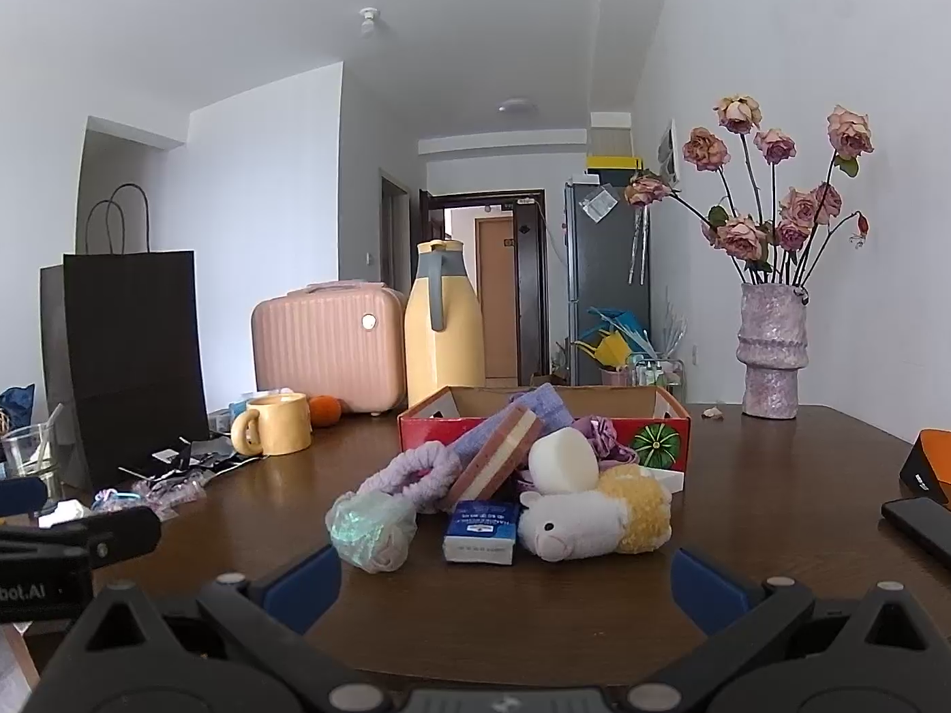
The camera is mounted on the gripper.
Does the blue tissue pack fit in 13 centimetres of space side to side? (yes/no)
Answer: Yes
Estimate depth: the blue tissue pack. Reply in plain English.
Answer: The distance between the camera and the blue tissue pack comes out to 37.8 centimetres.
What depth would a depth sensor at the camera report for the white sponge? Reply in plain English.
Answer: The picture puts the white sponge at a depth of 41.5 centimetres.
